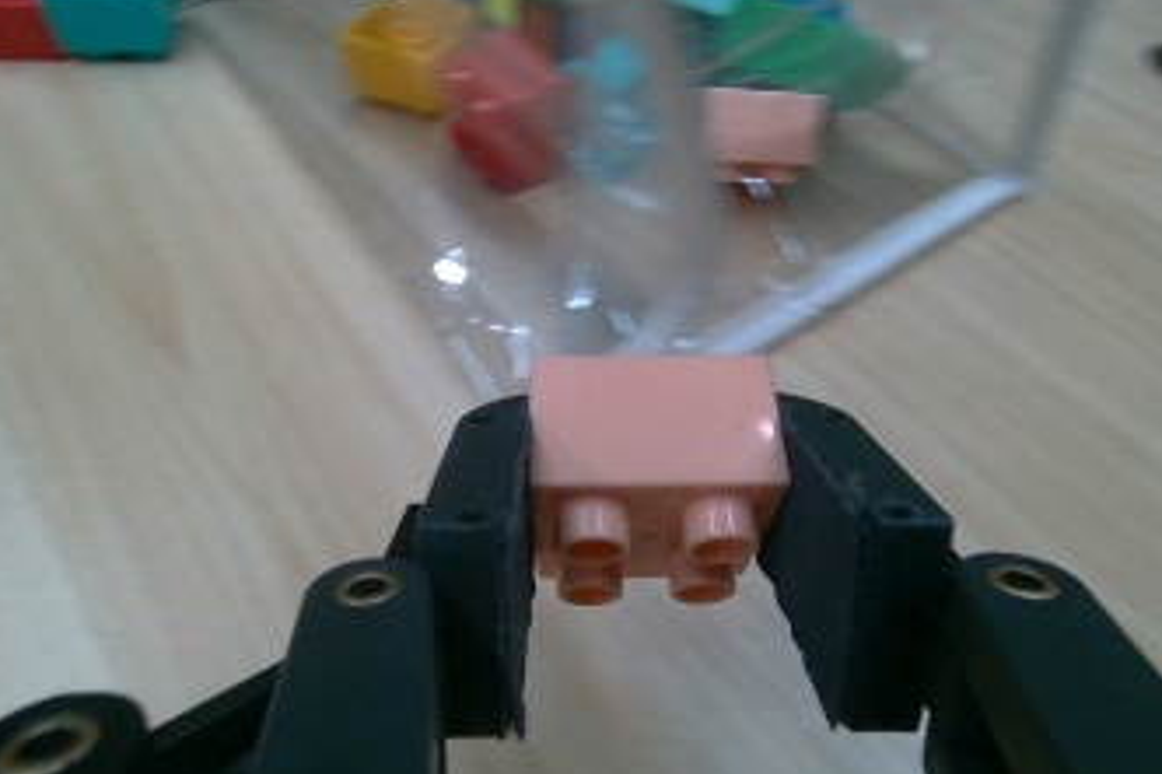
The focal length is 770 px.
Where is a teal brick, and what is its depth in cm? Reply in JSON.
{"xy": [99, 26], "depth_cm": 24.2}
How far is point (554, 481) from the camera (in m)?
0.080
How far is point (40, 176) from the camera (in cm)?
21.8
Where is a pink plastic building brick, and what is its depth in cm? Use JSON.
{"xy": [656, 436], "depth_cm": 8.2}
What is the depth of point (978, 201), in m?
0.240
